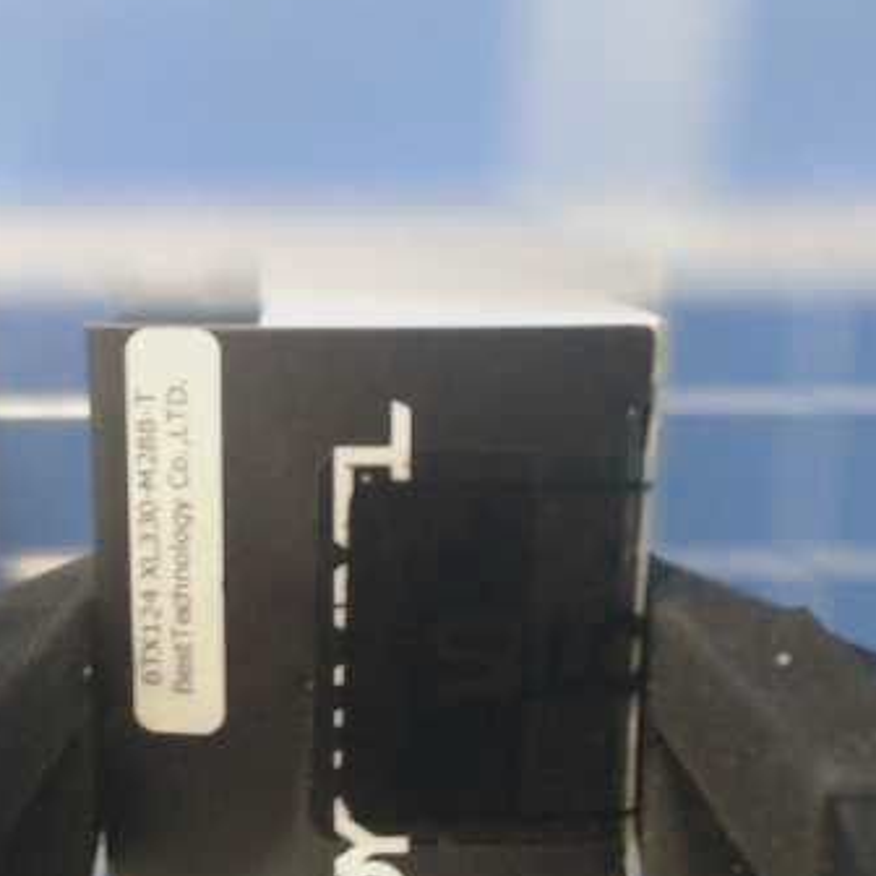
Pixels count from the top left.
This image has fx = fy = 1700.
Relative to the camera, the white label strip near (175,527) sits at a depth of 14 cm.
